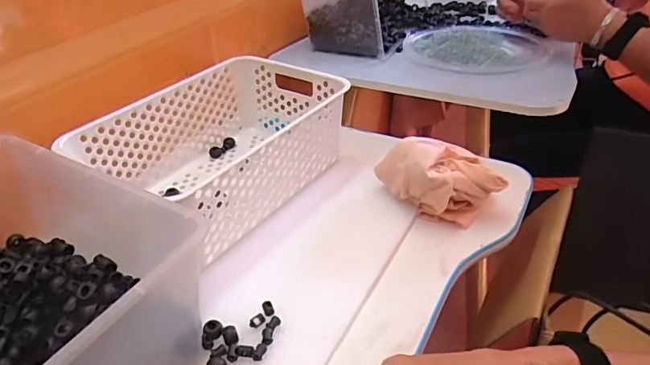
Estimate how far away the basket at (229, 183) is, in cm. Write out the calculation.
Edges: (52, 150), (350, 85)
Actual span ≈ 38.2 cm
Span in pixels = √((350 - 52)² + (150 - 85)²) = 305 px
Focal length ≈ 480 px
Depth = focal length × actual span / span in pixels = 480 × 38.2 / 305 = 60.1 cm
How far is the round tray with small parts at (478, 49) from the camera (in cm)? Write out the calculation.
Edges: (402, 45), (552, 52)
Actual span ≈ 25.6 cm
Span in pixels = √((552 - 402)² + (52 - 45)²) = 150 px
Depth = focal length × actual span / span in pixels = 480 × 25.6 / 150 = 81.9 cm
